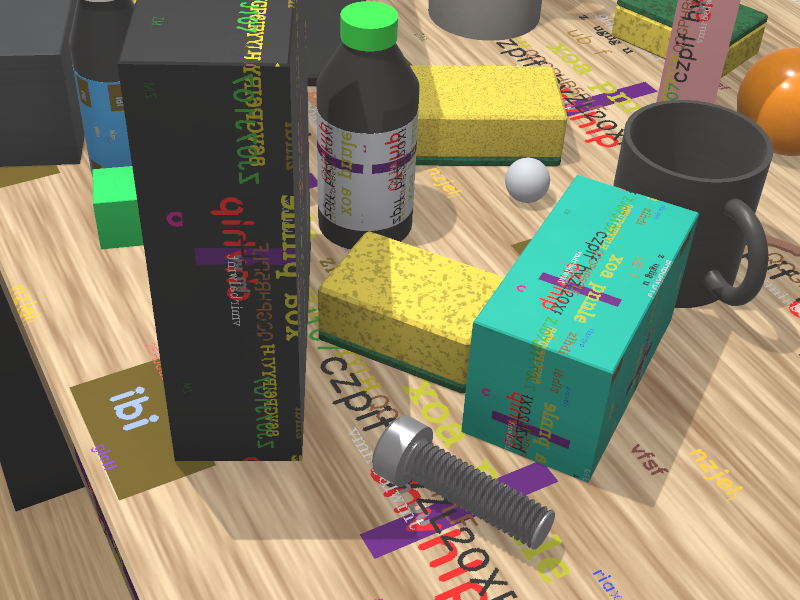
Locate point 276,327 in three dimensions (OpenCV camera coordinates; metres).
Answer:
(-0.053, 0.012, 0.488)

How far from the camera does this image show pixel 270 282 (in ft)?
1.544

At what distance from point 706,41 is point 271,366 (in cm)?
35.1

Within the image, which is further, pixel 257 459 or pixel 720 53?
pixel 720 53

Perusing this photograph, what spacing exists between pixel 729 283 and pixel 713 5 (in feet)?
0.539

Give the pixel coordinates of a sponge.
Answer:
[405, 308]

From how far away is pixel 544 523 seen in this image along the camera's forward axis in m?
0.496

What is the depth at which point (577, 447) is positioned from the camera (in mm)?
531

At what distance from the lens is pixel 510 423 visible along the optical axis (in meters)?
0.543

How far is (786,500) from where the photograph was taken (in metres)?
0.539

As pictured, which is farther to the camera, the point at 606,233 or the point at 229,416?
the point at 606,233

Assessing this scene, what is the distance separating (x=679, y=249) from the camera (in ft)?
1.834

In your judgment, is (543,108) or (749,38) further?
(749,38)

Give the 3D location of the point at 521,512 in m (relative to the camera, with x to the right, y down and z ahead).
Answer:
(0.053, 0.092, 0.498)

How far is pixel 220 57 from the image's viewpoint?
0.406 meters

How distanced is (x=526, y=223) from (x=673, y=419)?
0.169 meters

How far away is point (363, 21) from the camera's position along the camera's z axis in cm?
59.2

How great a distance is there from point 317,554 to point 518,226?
0.264 metres
